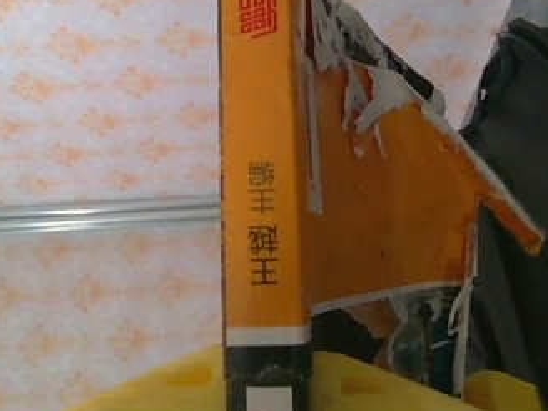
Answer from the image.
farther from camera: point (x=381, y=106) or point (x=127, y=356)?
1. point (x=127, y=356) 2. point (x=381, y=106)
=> 1. point (x=127, y=356)
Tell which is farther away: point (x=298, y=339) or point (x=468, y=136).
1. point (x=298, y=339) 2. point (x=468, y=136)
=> 2. point (x=468, y=136)
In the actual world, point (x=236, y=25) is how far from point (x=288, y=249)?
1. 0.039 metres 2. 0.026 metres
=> 2. 0.026 metres
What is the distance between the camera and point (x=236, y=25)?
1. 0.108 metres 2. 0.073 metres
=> 2. 0.073 metres
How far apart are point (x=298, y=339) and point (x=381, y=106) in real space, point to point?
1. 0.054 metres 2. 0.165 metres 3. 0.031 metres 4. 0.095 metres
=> 1. 0.054 metres
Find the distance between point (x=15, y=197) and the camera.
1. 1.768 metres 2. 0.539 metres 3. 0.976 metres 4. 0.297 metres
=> 3. 0.976 metres
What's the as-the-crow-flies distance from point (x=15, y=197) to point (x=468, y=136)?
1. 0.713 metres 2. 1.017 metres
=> 1. 0.713 metres
